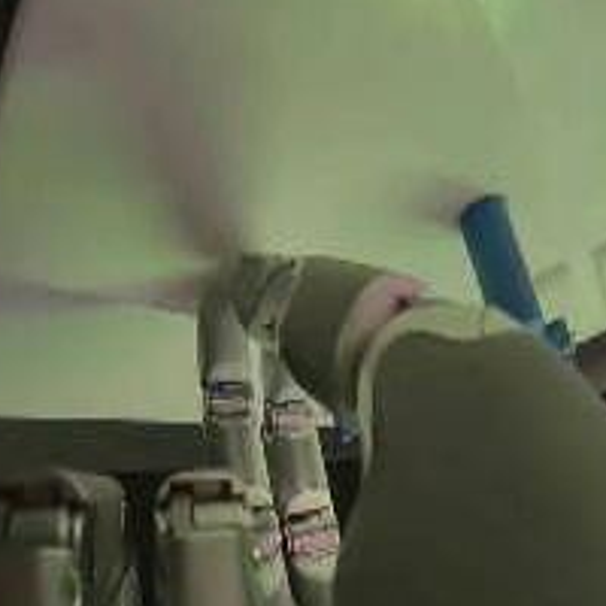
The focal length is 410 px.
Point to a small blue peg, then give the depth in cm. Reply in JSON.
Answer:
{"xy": [501, 265], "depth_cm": 11.1}

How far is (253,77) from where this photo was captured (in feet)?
0.30

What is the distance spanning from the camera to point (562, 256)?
176 millimetres

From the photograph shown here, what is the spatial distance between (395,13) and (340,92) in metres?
0.02

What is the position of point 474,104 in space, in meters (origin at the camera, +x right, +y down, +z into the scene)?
(0.045, -0.046, 0.105)

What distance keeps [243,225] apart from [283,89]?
0.04 m

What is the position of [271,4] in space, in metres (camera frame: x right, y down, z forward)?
(-0.008, -0.049, 0.079)

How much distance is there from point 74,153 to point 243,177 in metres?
0.04

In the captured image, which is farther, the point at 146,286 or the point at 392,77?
the point at 146,286

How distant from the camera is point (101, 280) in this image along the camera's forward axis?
12.6 centimetres

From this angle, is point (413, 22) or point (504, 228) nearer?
point (413, 22)

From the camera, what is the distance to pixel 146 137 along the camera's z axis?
0.10 m

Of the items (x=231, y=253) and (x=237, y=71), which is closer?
(x=237, y=71)

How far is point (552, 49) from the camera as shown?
3.61 inches

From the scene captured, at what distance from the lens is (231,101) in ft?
0.31

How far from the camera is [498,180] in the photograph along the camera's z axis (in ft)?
0.43

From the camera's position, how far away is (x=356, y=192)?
125 millimetres

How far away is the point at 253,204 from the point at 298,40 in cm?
4.3
